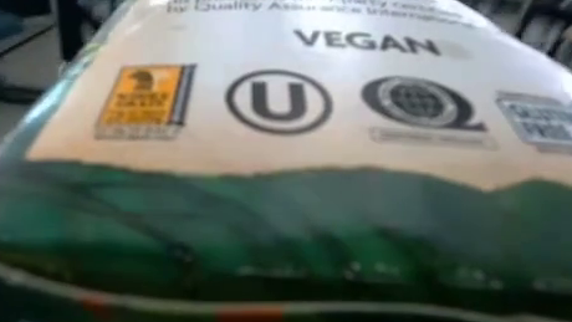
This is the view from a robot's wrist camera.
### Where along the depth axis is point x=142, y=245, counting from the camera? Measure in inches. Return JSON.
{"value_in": 1.7}

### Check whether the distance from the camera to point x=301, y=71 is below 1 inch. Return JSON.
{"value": false}

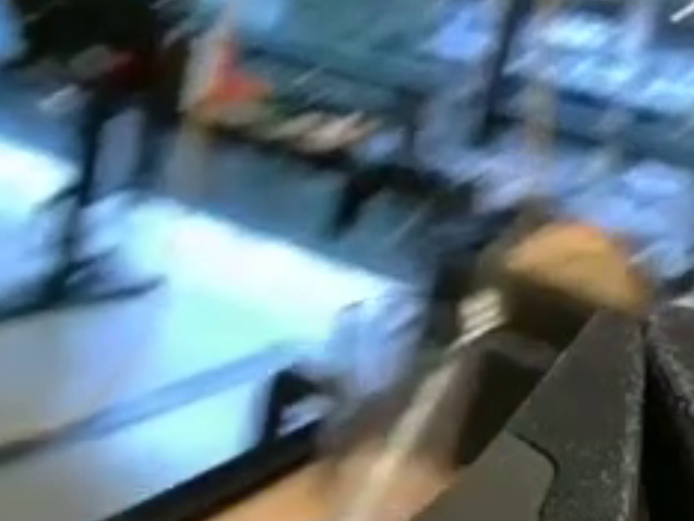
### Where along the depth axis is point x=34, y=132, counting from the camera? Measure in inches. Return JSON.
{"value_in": 176.1}

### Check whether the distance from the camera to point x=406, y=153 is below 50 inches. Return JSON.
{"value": false}

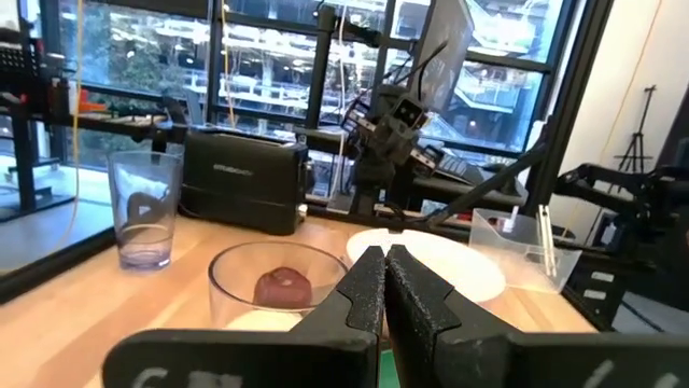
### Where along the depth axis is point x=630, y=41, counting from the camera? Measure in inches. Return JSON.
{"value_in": 115.4}

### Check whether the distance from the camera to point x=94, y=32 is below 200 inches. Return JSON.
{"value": true}

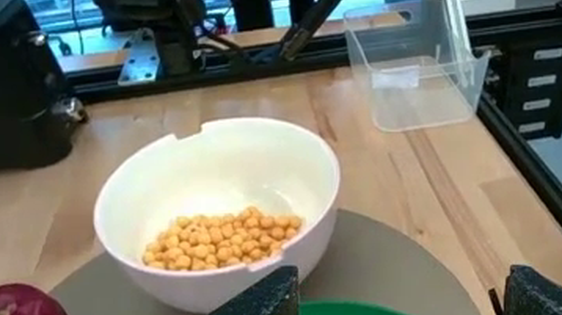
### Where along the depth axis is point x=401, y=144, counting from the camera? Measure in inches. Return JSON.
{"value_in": 22.0}

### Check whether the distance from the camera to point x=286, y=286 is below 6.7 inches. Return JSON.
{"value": true}

